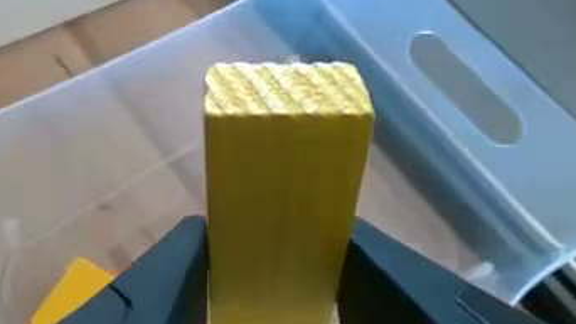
Question: Now find how far the surface at (101, 323) is from the surface at (152, 122). [millimetres] No need to be exact.
Answer: 190 millimetres

Question: Identify the one closer to the camera: the surface at (472, 321) or the surface at (152, 122).
Answer: The surface at (472, 321)

Question: Tell me if the surface at (101, 323) is beyond 30 millimetres from the camera.
Answer: Yep

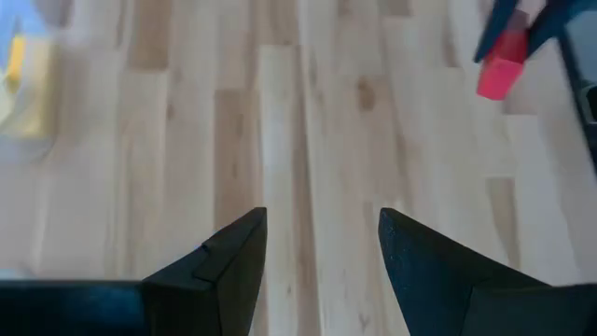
Question: Now find how far the surface at (249, 76) is from the surface at (201, 165). [millimetres] No need to be exact.
Answer: 102 millimetres

Question: Identify the one closer to the camera: the surface at (513, 92) or the surface at (5, 148).
Answer: The surface at (5, 148)

Question: Tell me if the surface at (22, 52) is beyond 500 millimetres from the camera.
Answer: Nope

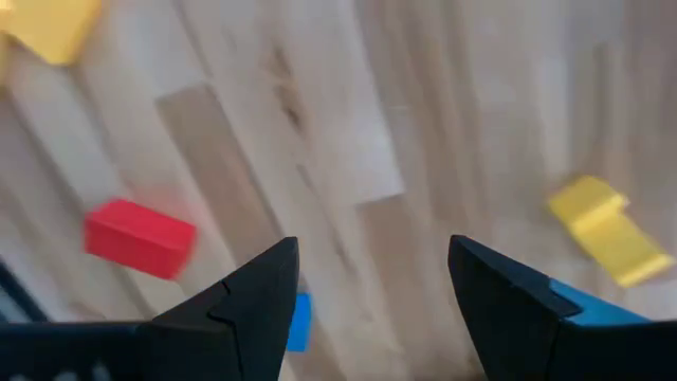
Question: Now find how far the surface at (36, 32) is from the surface at (34, 209). [millimetres] No need to be exact.
Answer: 134 millimetres

Question: Identify the one closer to the camera: the surface at (318, 47) or the surface at (595, 261).
Answer: The surface at (318, 47)

Question: Tell me if the surface at (335, 17) is beyond 93 millimetres from the camera.
Answer: Yep

